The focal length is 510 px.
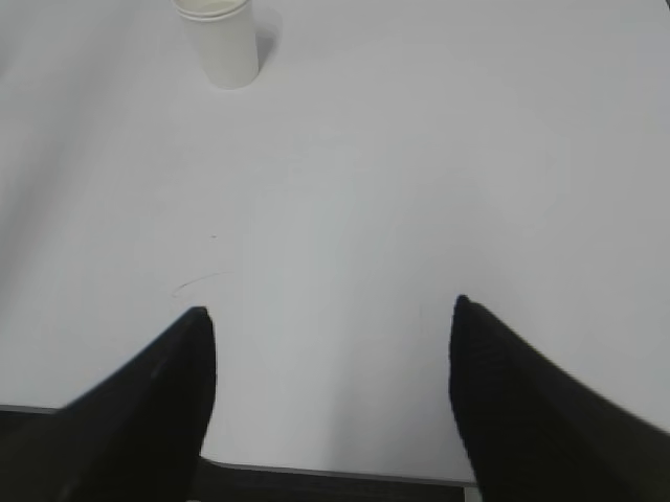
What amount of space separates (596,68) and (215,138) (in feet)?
1.233

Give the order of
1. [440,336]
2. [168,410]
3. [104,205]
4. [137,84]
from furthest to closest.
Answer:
[137,84] → [104,205] → [440,336] → [168,410]

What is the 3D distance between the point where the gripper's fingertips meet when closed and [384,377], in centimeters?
24.5

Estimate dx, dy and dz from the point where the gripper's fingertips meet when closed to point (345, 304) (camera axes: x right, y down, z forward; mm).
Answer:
(8, 29, 262)

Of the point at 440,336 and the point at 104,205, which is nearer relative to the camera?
the point at 440,336

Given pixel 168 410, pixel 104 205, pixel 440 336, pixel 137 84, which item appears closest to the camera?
pixel 168 410

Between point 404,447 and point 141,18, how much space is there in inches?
21.26

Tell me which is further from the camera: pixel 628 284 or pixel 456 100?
pixel 456 100

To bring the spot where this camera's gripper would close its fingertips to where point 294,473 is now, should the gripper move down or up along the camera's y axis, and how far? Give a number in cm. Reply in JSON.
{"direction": "down", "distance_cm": 12.9}

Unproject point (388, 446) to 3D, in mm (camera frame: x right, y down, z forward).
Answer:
(33, 136, 328)

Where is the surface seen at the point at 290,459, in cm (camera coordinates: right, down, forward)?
(-3.0, 14.4, 32.7)

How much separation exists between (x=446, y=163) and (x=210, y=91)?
0.816ft

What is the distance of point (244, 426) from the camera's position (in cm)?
34.0

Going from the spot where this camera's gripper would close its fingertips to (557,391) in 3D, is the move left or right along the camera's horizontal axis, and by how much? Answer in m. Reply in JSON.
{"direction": "right", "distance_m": 0.036}

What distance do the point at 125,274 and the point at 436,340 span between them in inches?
9.71

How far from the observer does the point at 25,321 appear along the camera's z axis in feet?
1.287

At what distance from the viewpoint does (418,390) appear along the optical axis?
0.346m

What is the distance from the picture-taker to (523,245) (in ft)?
1.318

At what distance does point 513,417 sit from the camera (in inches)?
3.42

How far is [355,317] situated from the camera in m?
0.377

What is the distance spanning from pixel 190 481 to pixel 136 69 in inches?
20.86

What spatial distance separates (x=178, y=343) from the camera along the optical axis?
9.7 cm

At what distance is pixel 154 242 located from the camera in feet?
1.396

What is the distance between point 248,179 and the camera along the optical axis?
45.7 centimetres

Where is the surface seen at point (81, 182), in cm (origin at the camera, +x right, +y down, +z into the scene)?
(-23.1, -4.4, 46.6)

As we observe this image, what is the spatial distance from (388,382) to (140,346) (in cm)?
18.1
